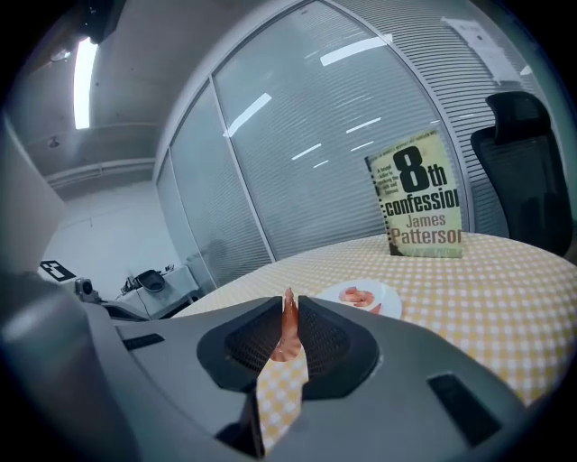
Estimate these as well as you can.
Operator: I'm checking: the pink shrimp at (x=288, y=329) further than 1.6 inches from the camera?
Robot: Yep
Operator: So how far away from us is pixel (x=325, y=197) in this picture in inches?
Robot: 24.4 inches
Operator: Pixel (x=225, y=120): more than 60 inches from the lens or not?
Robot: Nope
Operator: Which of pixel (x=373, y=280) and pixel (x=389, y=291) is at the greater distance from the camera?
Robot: Pixel (x=373, y=280)
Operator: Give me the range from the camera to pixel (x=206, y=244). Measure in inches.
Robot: 50.3 inches
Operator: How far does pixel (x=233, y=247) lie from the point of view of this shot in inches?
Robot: 41.5 inches
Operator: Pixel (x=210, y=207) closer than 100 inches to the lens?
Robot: Yep
